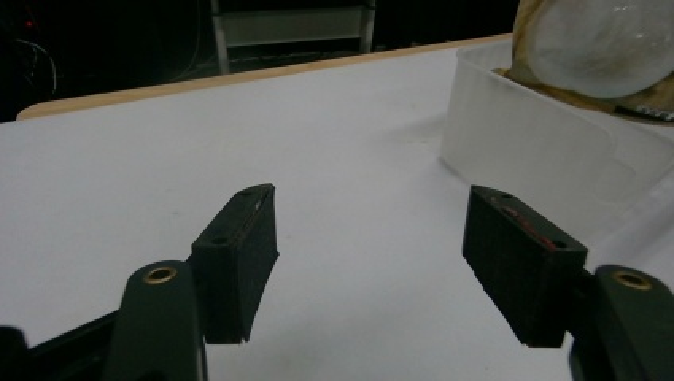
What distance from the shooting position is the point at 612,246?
9.62 inches

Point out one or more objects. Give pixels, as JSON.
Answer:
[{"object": "clear tub", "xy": [549, 150]}]

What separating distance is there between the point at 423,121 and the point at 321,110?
106mm

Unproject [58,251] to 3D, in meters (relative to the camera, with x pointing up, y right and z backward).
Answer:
(-0.037, -0.171, -0.210)

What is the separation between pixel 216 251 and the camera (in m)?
0.070

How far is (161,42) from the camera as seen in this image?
1487 mm

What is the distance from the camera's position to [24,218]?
227 mm

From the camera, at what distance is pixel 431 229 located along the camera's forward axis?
245 mm

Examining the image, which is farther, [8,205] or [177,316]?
[8,205]

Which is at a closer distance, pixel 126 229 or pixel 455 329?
pixel 455 329

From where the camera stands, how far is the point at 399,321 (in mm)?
192

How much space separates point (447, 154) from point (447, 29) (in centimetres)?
172.8

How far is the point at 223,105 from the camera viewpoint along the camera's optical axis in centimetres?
35.1

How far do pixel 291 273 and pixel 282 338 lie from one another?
0.132ft

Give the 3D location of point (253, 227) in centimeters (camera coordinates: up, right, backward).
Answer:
(-0.9, -1.9, -8.0)

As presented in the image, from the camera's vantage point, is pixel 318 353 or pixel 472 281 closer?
pixel 318 353

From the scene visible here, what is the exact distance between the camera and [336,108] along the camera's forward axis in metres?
0.362

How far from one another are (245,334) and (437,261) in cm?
17.3
